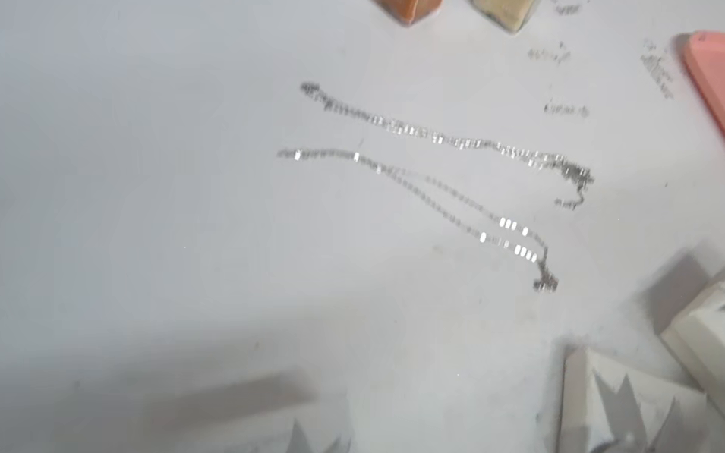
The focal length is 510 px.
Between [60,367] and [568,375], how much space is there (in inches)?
8.60

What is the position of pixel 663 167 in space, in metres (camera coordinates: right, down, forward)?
(0.220, -0.041, 0.340)

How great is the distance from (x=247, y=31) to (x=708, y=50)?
39.2 centimetres

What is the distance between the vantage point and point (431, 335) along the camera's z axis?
248 mm

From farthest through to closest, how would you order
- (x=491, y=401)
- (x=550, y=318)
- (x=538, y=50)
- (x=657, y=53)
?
1. (x=657, y=53)
2. (x=538, y=50)
3. (x=550, y=318)
4. (x=491, y=401)

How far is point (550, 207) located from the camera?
0.303 m

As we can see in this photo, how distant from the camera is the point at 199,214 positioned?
0.263 meters

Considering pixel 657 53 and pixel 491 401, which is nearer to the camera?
pixel 491 401

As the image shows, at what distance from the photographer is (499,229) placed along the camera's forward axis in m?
0.288

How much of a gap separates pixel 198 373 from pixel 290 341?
3.8cm

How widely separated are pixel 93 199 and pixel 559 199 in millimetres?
247

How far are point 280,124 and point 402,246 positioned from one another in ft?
0.306

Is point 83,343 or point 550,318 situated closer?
point 83,343

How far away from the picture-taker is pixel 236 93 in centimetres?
30.5

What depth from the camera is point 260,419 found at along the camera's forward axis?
0.184m

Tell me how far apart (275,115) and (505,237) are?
0.472 ft

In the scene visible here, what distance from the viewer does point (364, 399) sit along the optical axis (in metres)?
0.228

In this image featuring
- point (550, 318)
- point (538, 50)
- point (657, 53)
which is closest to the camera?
point (550, 318)

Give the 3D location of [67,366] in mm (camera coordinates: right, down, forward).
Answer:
(-109, 51, 220)

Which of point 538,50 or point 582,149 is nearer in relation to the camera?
point 582,149

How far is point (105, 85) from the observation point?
29.3cm

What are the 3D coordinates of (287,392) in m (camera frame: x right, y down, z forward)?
(-0.030, 0.067, 0.225)

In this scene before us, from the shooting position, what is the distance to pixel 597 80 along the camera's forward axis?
377mm
